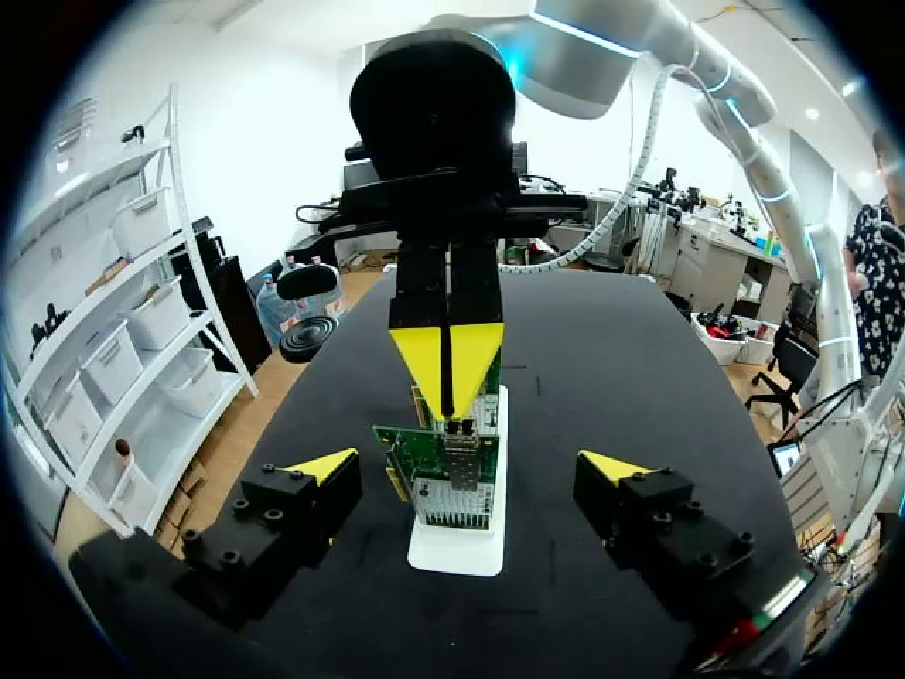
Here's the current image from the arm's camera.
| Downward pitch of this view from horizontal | 35 deg |
